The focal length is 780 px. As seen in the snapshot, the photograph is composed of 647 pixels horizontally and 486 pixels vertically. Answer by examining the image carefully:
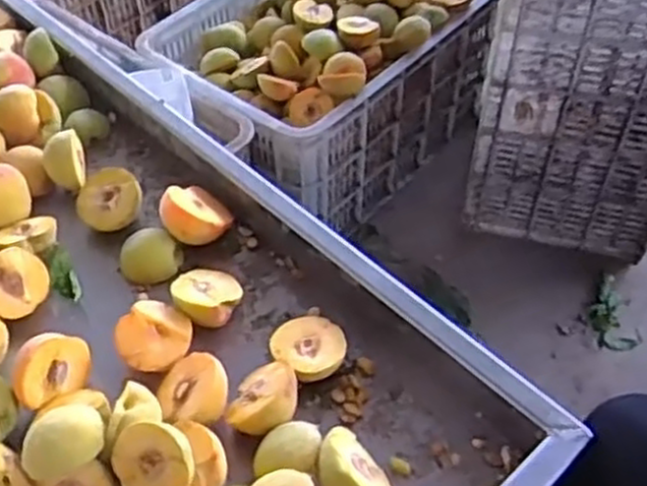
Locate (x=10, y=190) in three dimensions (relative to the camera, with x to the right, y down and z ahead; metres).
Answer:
(-0.300, -0.050, 0.727)

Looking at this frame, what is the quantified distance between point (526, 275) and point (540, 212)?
97 mm

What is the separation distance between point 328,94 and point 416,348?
532 millimetres

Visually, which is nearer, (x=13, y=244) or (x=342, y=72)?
(x=13, y=244)

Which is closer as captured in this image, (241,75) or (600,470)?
(600,470)

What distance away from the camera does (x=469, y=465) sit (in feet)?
1.934

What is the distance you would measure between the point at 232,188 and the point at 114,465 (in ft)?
0.977

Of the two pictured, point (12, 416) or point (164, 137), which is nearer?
point (12, 416)

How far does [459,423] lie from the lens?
25.16 inches

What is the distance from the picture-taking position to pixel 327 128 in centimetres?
106.2

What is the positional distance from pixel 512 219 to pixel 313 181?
0.324 meters

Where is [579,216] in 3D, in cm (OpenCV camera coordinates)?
(37.9, -3.9, 118.8)

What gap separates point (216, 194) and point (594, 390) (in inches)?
24.59

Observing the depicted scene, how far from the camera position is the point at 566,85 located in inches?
41.00

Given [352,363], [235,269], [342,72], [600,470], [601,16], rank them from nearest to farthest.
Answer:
[600,470]
[352,363]
[235,269]
[601,16]
[342,72]

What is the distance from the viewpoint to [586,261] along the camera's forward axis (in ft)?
4.030

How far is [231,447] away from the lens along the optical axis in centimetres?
60.5

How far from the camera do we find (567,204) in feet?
3.866

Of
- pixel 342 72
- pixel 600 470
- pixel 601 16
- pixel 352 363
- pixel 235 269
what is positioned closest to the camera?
pixel 600 470

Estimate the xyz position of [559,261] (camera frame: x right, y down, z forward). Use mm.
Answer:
(359, 28, 1221)

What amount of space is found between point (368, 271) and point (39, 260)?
0.293m

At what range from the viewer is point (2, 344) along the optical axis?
2.063ft

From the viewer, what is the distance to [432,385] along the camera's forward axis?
0.647m
